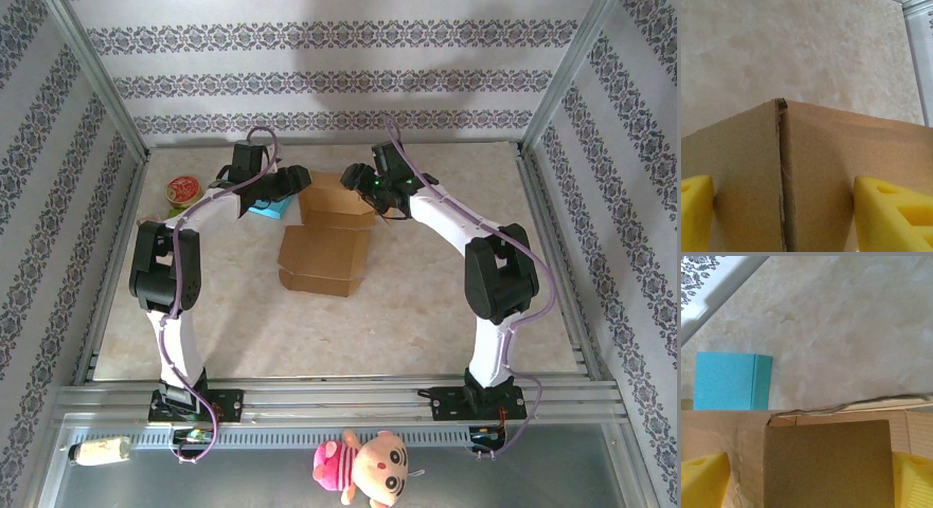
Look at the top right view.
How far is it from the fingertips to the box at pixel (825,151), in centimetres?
From the fingertips, the distance to the box at pixel (825,151) comes to 2.1 cm.

